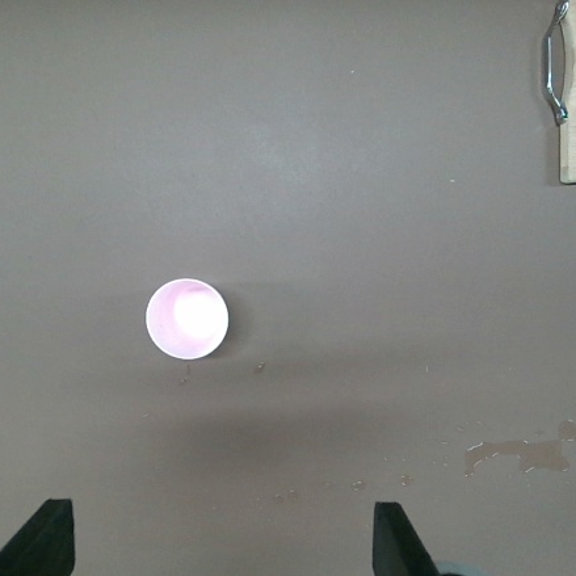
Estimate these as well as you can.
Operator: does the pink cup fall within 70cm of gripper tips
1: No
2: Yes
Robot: 2
